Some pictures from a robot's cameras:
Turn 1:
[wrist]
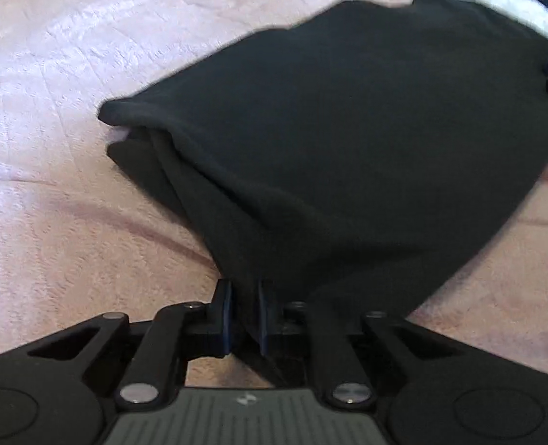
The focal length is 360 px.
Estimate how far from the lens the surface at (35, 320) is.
roughly 19.2 centimetres
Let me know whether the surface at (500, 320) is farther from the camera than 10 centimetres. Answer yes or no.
yes
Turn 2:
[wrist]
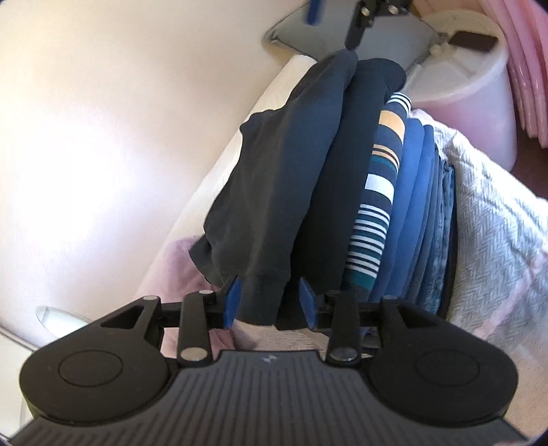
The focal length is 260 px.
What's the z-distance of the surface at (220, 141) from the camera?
roughly 80.4 centimetres
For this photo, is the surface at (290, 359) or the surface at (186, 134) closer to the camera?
the surface at (290, 359)
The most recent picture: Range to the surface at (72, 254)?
roughly 83.8 centimetres
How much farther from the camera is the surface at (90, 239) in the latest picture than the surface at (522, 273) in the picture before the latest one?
62.6 centimetres
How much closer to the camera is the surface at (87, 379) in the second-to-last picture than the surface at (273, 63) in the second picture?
63.8 centimetres
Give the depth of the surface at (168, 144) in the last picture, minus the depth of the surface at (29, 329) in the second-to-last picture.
56.4 centimetres
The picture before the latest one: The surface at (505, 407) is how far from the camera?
roughly 5.1 centimetres
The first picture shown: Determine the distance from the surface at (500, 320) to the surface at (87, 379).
roughly 22.2 centimetres
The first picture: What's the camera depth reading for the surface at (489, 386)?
roughly 5.8 centimetres
